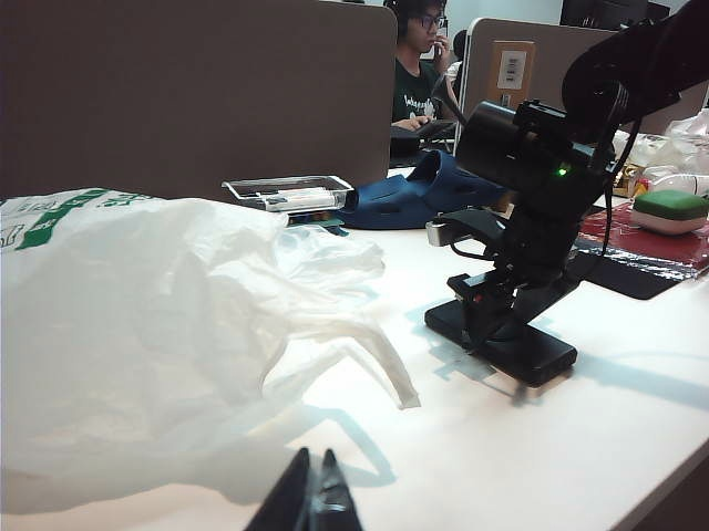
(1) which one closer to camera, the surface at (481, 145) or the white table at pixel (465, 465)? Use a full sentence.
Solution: Between the surface at (481, 145) and the white table at pixel (465, 465), the lens is nearest to the white table at pixel (465, 465).
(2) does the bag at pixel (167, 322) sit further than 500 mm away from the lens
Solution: no
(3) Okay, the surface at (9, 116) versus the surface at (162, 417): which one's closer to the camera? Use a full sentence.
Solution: In the depth comparison of the surface at (9, 116) and the surface at (162, 417), the closer one is the surface at (162, 417).
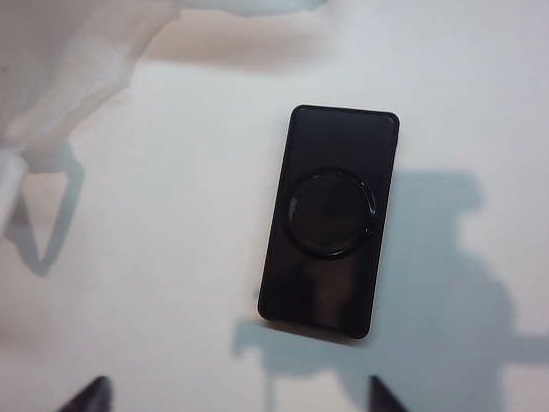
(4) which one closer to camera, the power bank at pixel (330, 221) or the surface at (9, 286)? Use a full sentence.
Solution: Between the power bank at pixel (330, 221) and the surface at (9, 286), the lens is nearest to the power bank at pixel (330, 221).
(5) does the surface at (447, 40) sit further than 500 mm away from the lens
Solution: no
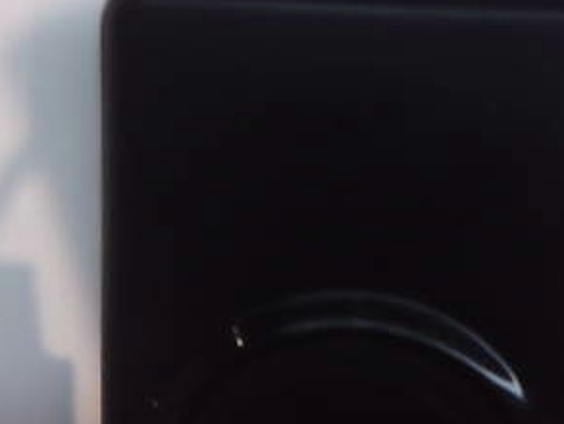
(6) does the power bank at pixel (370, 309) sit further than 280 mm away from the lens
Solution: no
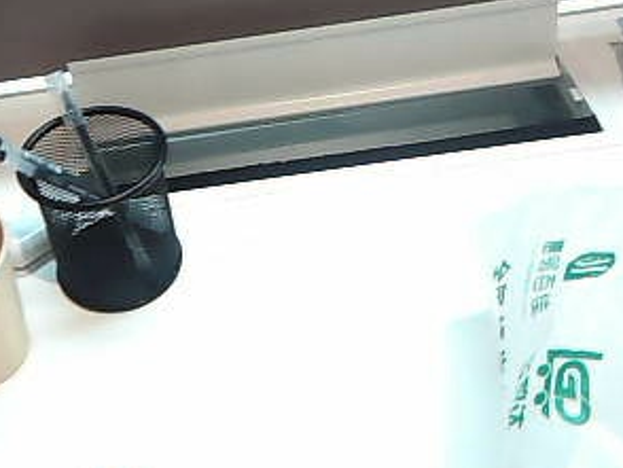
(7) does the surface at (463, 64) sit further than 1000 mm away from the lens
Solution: no
